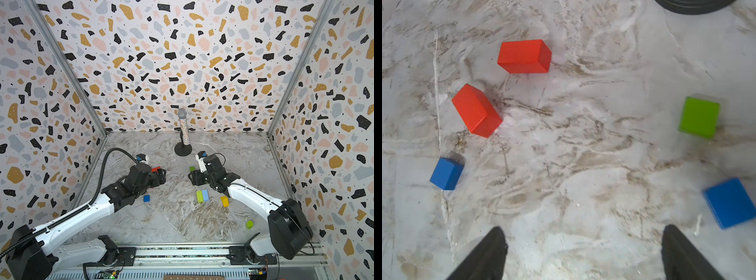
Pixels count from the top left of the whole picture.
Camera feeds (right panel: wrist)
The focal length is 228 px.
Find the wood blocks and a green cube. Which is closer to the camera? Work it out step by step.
Wood blocks: at (730, 203), depth ≈ 18.2 cm
Green cube: at (699, 117), depth ≈ 20.7 cm
Comparison: 18.2 < 20.7
Closer: wood blocks
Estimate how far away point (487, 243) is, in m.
0.081
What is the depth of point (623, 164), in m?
0.231
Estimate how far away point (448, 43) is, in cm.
37.7
